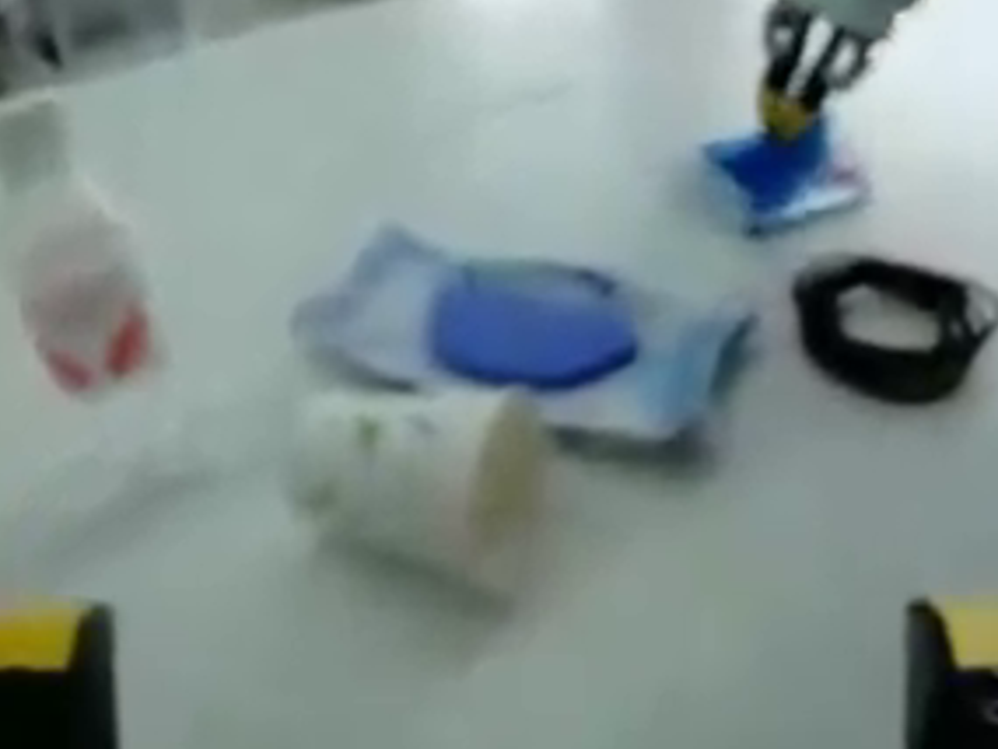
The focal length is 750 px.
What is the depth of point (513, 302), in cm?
38.8
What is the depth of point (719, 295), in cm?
40.3
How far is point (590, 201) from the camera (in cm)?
50.5
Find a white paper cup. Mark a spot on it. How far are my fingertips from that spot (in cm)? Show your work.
Where the fingertips would meet: pixel (485, 591), depth ≈ 12.4 cm
White paper cup: pixel (418, 477), depth ≈ 23.4 cm
Forward = object depth − fingertip depth = 23.4 − 12.4 = 11.0 cm
Right of the fingertips ≈ -2.4 cm
Down from the fingertips ≈ 0.5 cm
Total distance = √(forward² + right² + down²) = √(11.0² + (-2.4)² + 0.5²) = 11.3 cm
